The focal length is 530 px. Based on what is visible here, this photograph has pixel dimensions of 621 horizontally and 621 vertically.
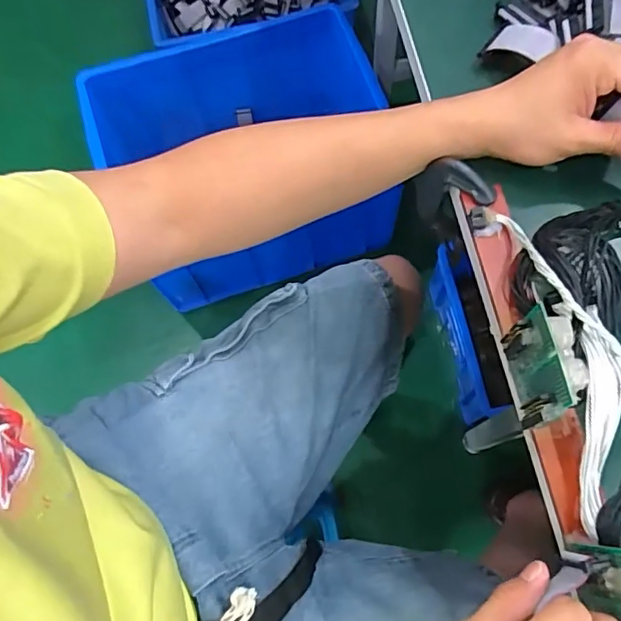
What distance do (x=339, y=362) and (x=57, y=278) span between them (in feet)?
1.020

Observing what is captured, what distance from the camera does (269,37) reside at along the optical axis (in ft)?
3.804

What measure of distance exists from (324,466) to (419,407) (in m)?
0.573

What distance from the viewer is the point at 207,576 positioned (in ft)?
1.347

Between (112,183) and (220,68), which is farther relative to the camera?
(220,68)

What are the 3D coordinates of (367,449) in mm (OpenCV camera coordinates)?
(120, 293, 1076)

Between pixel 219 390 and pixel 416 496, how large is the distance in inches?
27.10

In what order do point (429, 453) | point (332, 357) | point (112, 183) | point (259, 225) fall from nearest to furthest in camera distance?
point (112, 183)
point (259, 225)
point (332, 357)
point (429, 453)

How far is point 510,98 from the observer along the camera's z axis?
383 mm

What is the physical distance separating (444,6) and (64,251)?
625mm

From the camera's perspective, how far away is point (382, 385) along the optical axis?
0.620 meters

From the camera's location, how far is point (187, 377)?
0.516m

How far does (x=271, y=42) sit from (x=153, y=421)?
0.941m

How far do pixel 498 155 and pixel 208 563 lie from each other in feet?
1.292

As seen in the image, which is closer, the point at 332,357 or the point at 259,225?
the point at 259,225

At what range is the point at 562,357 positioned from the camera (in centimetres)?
29.3

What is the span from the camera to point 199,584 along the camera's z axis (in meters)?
0.406

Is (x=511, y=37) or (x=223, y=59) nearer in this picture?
(x=511, y=37)

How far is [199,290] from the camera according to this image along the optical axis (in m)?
1.197

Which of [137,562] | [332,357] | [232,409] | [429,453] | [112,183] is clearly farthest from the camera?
[429,453]

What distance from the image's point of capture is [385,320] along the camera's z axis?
1.942 ft

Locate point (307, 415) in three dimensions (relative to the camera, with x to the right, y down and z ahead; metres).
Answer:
(-0.002, 0.110, 0.540)

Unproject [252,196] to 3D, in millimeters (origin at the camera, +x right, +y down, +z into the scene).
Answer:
(-42, -82, 403)
